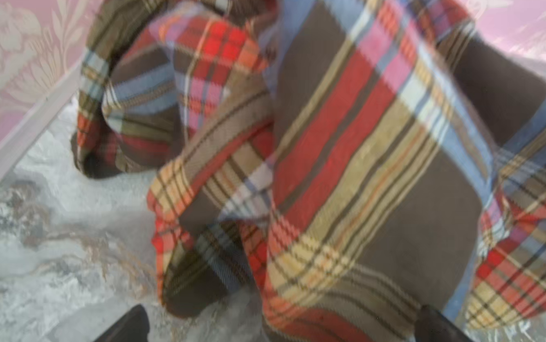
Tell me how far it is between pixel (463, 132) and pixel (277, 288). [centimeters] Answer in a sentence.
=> Between pixel (463, 132) and pixel (277, 288), the distance is 7.7 centimeters.
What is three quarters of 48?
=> 36
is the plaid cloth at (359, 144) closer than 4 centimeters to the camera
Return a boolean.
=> false
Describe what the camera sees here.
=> A crumpled fabric with a multicolored checked pattern fills most of the view, hanging in folds over a grey and white marbled surface. Part of a pink floral background shows in the upper corners. Dark tips, probably the gripper's fingers, poke in at the bottom edge.
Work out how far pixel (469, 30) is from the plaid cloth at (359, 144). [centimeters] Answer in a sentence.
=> As the crow flies, pixel (469, 30) to the plaid cloth at (359, 144) is 11.2 centimeters.
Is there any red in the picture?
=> Yes, there is red in the picture.
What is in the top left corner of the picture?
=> It is a pink surface with a pale floral pattern.
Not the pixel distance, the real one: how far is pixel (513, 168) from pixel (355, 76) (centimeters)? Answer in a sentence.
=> As the crow flies, pixel (513, 168) to pixel (355, 76) is 14.4 centimeters.
